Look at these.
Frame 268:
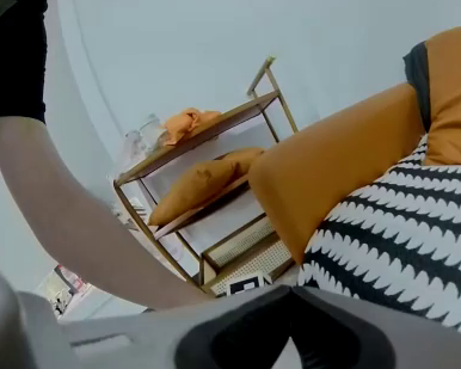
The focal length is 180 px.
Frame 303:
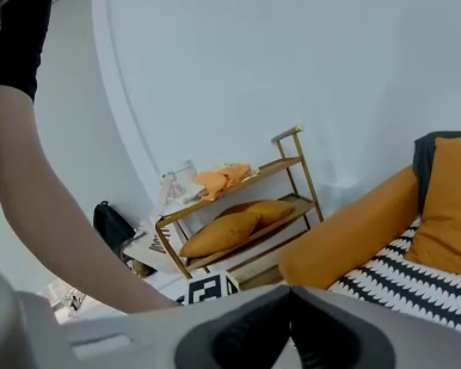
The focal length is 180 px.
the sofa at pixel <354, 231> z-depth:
38 cm
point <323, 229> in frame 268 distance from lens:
27 cm
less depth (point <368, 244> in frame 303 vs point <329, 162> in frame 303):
point <368, 244> in frame 303
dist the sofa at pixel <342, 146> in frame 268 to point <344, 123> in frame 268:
6 cm
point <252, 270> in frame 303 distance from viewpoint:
112 cm
